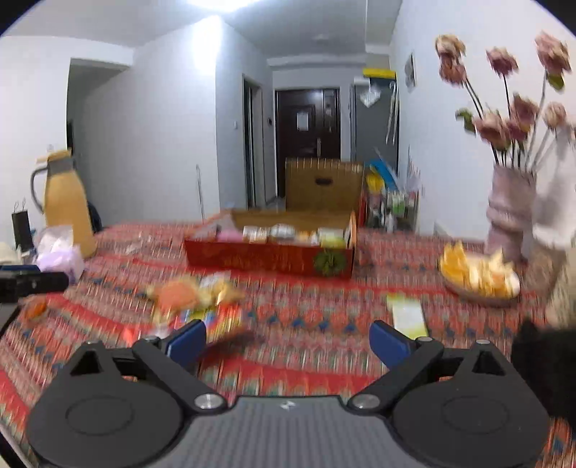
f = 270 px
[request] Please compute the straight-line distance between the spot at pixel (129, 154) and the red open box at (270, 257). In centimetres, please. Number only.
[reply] 349
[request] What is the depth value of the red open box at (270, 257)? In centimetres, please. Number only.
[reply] 47
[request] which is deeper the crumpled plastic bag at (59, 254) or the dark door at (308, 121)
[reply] dark door
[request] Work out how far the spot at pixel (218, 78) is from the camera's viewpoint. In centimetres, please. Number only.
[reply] 241
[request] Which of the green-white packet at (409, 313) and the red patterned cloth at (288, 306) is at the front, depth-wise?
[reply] green-white packet
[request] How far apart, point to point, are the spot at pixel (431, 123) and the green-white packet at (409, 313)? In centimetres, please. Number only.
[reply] 165
